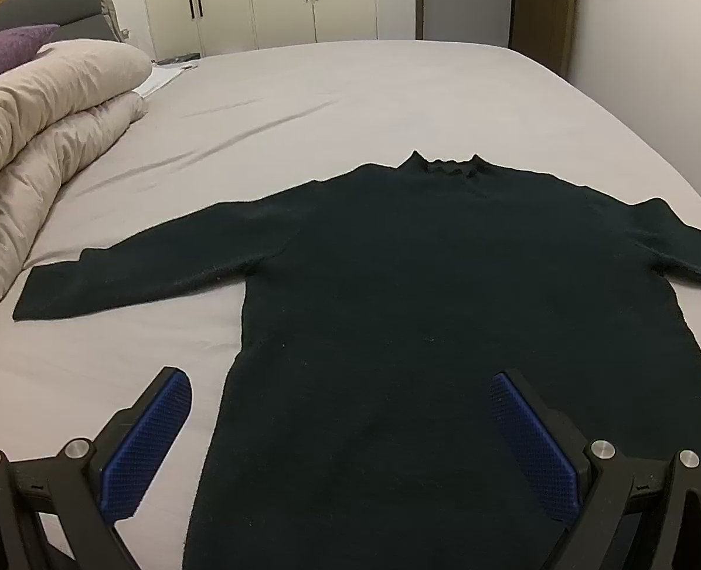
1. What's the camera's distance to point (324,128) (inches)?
About 28.1 inches from the camera.
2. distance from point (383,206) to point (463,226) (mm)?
116 millimeters or so.
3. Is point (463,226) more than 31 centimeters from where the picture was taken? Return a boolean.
True
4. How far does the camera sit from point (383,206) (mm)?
I'd say 494 millimeters.
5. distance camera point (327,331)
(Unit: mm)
Roughly 369 millimeters from the viewpoint.
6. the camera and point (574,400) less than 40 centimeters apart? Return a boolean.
True
